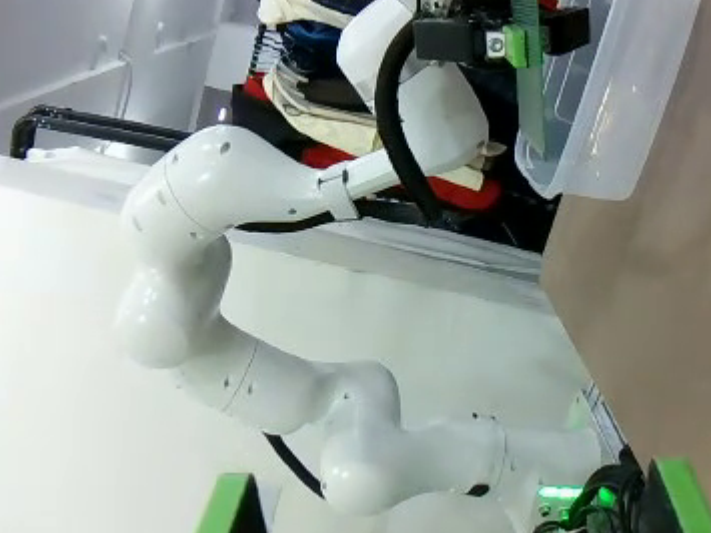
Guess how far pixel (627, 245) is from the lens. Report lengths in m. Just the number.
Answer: 0.755
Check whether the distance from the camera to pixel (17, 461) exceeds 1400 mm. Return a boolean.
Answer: True
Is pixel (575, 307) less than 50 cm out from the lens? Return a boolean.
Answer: False
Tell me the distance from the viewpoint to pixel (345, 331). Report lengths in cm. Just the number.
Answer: 206.5
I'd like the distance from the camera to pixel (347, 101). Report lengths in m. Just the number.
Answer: 2.013
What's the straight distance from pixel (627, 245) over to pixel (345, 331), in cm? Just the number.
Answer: 136.7
